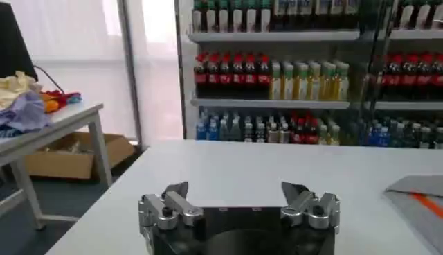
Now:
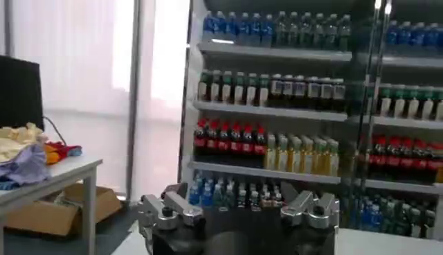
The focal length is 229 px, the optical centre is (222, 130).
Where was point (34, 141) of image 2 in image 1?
[27, 89]
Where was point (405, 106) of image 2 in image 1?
[430, 13]
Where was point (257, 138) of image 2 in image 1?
[261, 67]
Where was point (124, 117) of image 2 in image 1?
[121, 60]
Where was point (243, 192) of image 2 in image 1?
[250, 125]
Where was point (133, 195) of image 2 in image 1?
[144, 139]
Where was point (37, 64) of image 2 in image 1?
[7, 5]
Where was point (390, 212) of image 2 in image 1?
[398, 133]
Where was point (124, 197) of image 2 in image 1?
[136, 142]
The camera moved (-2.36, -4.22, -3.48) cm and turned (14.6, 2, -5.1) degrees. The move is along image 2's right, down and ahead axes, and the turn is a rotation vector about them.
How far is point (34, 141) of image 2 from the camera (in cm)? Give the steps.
Match in image 1: (27, 89)
Lens distortion: small
Without the rotation = (27, 89) rotated by (-14.6, -2, 5.1) degrees = (19, 130)
Disparity in x = 19 - 34 = -15 px
Pixels from centre = 19 - 222 = -203 px
Depth = (focal length × move right - pixels from centre × move ahead) / disparity = (229 × (-2.36) - (-203) × (-3.48)) / (-15) = (-540.44 - 706.44) / (-15) = -1246.88 / (-15) = 83.1 cm
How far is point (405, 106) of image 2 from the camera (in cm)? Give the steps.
Match in image 1: (430, 13)
Lens distortion: small
Without the rotation = (430, 13) rotated by (-14.6, -2, 5.1) degrees = (407, 98)
Disparity in y = 98 - 106 = -8 px, too small to triangulate
Depth by eye ≈ 129.5 cm
